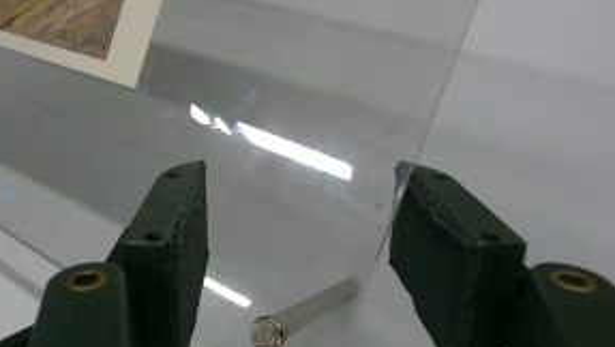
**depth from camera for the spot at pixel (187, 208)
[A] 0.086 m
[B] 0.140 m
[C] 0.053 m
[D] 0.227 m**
[A] 0.086 m

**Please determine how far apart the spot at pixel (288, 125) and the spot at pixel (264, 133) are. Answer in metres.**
0.011 m.

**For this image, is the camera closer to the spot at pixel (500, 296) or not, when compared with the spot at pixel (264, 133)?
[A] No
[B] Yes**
[B] Yes

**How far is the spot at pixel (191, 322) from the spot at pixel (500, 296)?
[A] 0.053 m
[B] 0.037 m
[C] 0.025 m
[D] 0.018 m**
[A] 0.053 m

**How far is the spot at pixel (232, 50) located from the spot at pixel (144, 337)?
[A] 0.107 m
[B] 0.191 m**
[B] 0.191 m

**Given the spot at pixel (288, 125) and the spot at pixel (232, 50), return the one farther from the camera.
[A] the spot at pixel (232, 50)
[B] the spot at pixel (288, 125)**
[A] the spot at pixel (232, 50)

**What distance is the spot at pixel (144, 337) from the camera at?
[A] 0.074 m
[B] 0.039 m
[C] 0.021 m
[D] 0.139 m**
[A] 0.074 m

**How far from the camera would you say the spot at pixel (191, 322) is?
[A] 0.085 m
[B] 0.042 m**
[A] 0.085 m

